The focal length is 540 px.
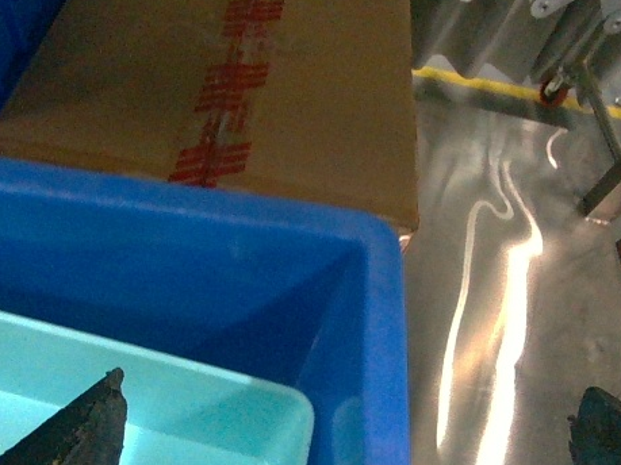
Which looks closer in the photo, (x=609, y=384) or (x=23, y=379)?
(x=23, y=379)

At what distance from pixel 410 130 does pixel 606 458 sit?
19.70 inches

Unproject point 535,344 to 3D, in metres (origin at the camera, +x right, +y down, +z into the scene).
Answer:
(0.282, 0.141, 0.676)

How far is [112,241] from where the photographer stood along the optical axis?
0.798 feet

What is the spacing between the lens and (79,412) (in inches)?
3.25

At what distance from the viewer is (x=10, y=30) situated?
0.492 m

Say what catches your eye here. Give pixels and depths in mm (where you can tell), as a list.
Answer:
- shiny grey floor (508, 288)
- taped cardboard box (225, 72): 561 mm

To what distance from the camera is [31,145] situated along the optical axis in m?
0.459

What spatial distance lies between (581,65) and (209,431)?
4.877 feet

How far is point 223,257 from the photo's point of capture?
0.250 m

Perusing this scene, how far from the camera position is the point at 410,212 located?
50.2cm

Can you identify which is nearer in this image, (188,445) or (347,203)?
(188,445)

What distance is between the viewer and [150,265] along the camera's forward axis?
256mm

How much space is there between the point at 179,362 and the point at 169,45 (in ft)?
1.363

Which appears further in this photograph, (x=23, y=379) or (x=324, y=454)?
(x=23, y=379)

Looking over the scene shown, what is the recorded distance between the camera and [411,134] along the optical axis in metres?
0.561

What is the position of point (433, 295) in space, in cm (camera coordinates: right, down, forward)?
(16.1, 8.4, 71.0)

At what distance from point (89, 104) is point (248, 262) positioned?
329mm
